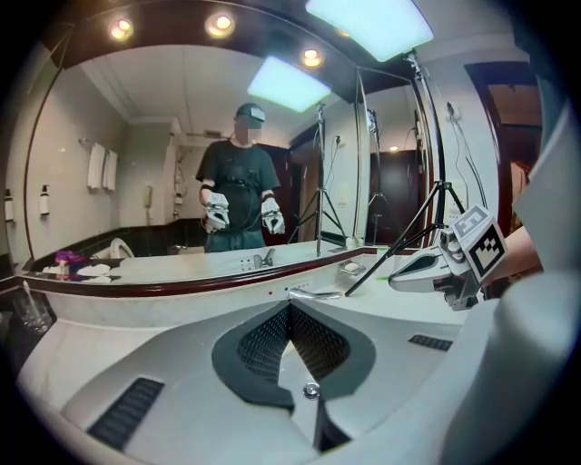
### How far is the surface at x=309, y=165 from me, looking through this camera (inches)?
63.4 in

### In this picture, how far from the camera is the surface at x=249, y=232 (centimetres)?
89.3 cm

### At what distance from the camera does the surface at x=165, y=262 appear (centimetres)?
61.3 cm

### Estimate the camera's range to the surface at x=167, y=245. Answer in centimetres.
128.4 cm

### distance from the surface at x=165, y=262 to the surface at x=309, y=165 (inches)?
66.9 in

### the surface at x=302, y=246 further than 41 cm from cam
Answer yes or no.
yes

